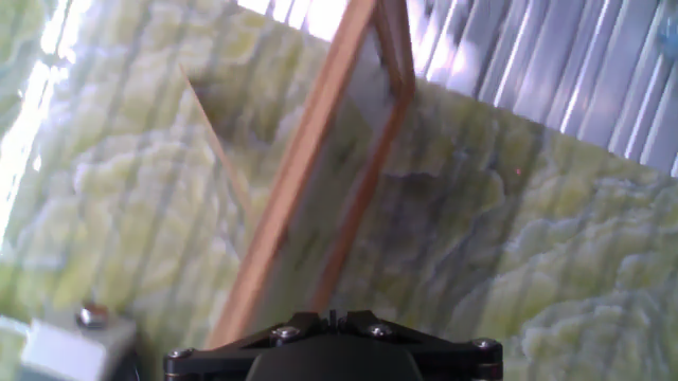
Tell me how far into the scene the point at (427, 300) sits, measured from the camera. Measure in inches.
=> 20.7 inches
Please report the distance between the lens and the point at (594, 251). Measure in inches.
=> 21.0 inches
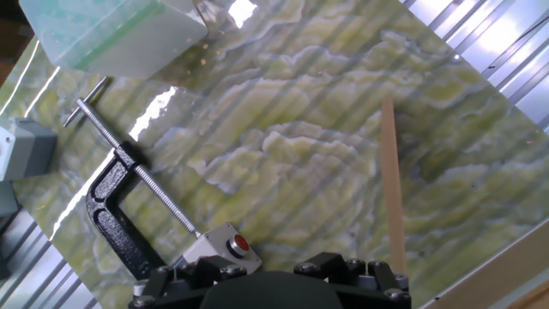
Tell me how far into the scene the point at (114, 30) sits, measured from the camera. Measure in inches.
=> 15.6 inches
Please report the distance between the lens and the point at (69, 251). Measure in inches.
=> 23.7 inches
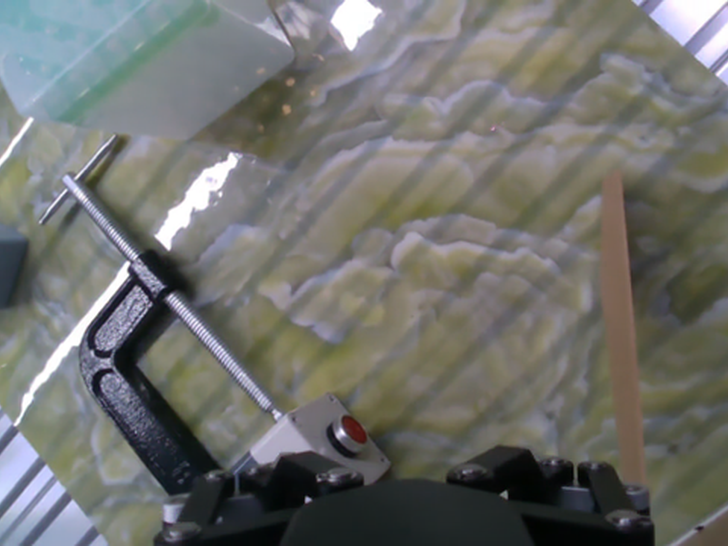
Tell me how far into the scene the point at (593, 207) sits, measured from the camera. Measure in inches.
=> 17.6 inches
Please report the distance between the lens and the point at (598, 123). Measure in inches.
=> 17.4 inches
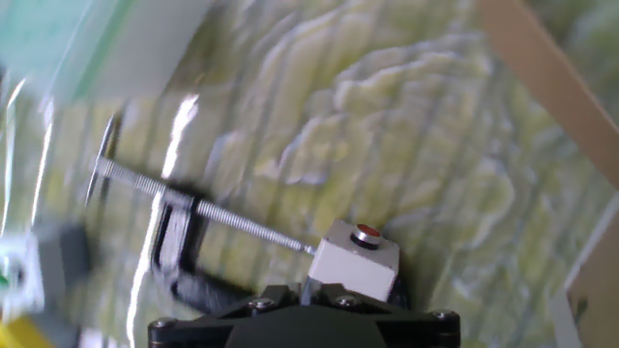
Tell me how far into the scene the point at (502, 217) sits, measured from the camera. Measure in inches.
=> 16.6 inches
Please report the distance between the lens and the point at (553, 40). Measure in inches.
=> 15.1 inches
